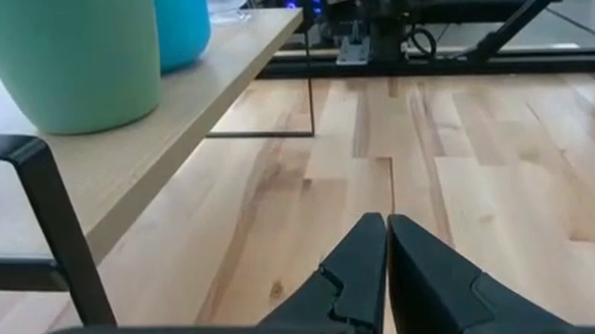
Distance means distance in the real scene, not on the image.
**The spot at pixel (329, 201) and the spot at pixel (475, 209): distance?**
approximately 12.4 cm

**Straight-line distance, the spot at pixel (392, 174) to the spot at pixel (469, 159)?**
approximately 8.4 cm

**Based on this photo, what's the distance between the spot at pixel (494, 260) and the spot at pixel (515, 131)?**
approximately 22.9 cm

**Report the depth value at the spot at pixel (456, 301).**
approximately 6.3 cm

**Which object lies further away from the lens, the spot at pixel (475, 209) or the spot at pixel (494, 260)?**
the spot at pixel (475, 209)

